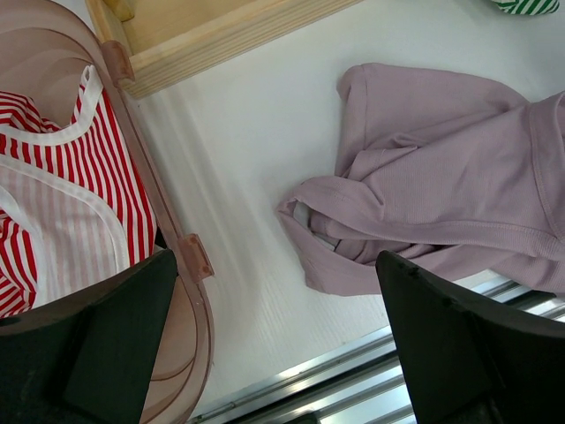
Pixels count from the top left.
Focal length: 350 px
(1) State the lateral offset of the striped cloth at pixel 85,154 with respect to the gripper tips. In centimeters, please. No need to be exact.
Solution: Left by 19 cm.
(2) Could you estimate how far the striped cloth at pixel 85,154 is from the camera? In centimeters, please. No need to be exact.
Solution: 33 cm.
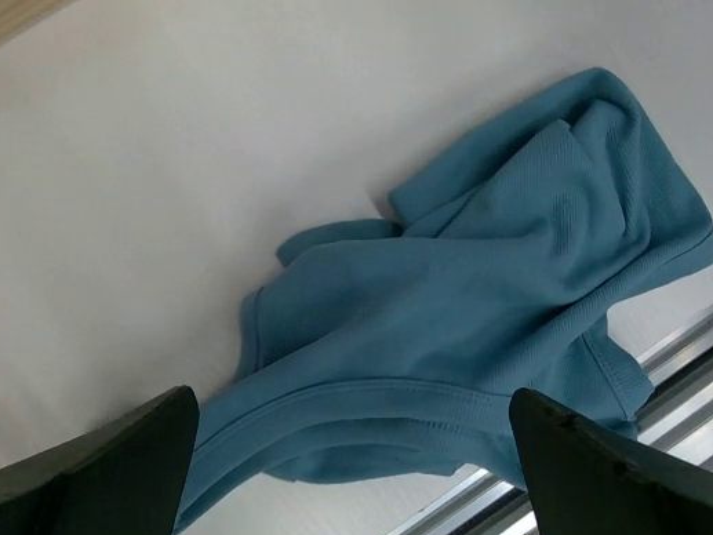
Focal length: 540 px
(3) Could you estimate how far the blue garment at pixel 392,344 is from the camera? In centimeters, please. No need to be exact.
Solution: 26 cm.
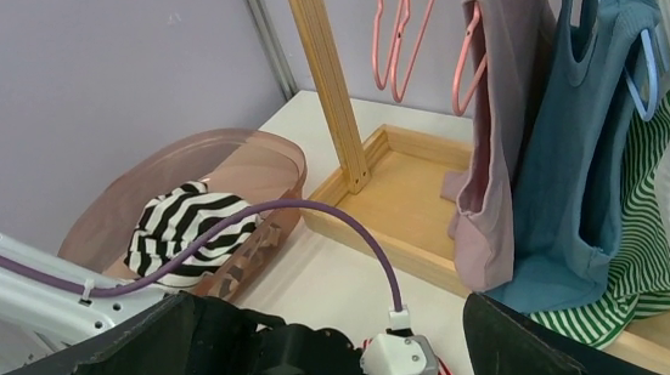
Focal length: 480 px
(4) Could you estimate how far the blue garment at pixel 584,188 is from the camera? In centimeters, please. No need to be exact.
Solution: 38 cm.
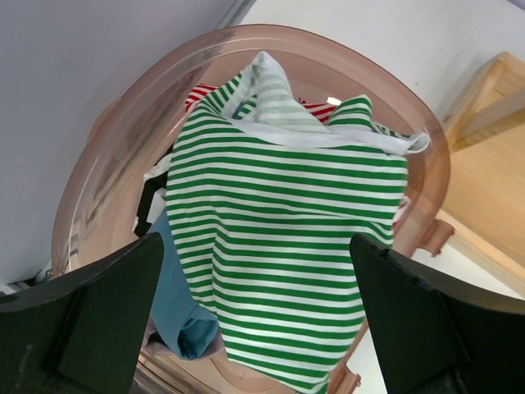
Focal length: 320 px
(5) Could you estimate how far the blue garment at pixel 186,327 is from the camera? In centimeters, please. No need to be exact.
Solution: 35 cm.
